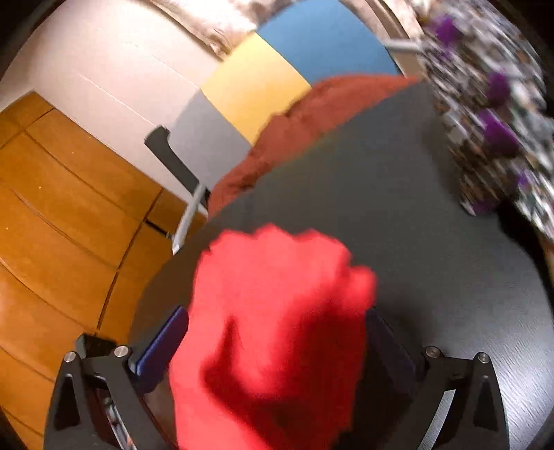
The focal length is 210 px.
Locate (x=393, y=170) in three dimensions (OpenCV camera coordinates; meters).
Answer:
(0.132, -0.081, 0.204)

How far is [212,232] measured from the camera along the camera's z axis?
51.2cm

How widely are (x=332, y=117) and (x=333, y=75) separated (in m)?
0.435

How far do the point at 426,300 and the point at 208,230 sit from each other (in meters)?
0.519

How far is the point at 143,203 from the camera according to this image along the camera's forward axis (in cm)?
128.3

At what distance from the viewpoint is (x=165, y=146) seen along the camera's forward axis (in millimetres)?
1076

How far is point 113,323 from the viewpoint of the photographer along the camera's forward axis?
2.775 ft

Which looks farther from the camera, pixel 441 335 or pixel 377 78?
pixel 377 78

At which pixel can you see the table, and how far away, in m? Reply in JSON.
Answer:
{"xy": [398, 207], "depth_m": 0.179}

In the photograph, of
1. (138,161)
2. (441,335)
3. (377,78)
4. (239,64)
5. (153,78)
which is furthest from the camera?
(138,161)

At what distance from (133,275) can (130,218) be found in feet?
1.276

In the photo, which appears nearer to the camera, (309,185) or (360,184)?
(360,184)

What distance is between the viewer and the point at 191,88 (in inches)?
35.21

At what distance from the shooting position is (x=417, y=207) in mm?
163

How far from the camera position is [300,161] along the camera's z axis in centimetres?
37.1

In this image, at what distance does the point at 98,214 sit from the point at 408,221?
1.479 m

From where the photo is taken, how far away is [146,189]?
1.346 meters

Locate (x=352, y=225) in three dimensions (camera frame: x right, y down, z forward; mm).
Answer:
(79, -18, 212)
